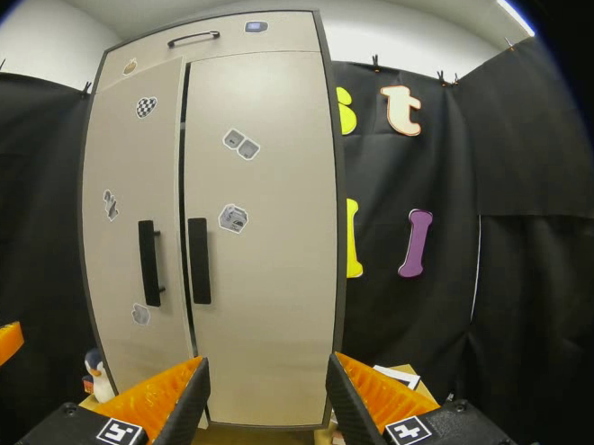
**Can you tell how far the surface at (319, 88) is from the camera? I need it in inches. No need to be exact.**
That's 16 in.

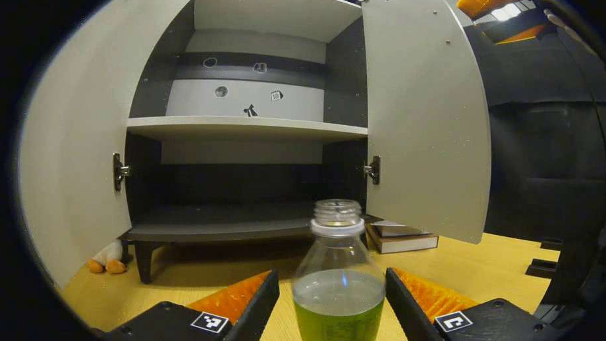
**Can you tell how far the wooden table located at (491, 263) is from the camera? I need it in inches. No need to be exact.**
That's 12 in.

